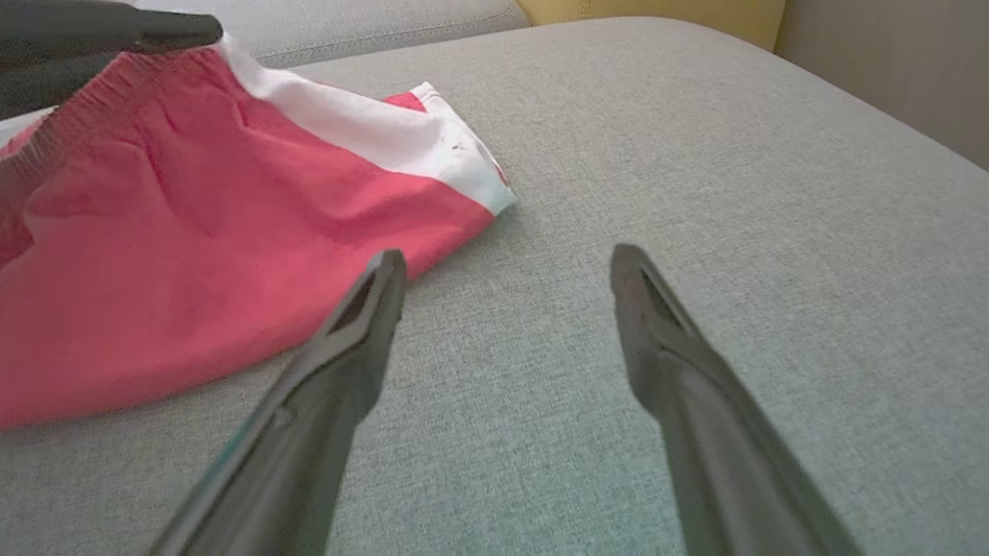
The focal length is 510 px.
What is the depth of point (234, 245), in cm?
19.7
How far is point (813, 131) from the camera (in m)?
0.29
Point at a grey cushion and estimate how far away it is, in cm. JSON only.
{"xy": [938, 333], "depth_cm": 18.5}
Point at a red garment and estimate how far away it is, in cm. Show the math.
Location: (195, 270)
Endpoints: (66, 103), (222, 375)
Size in pixels = √((222 - 66)² + (375 - 103)²) = 314 px
True size ≈ 11.3 cm
Distance from the camera = focal length × true size / size in pixels = 510 × 11.3 / 314 = 18.4 cm
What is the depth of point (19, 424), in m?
0.16
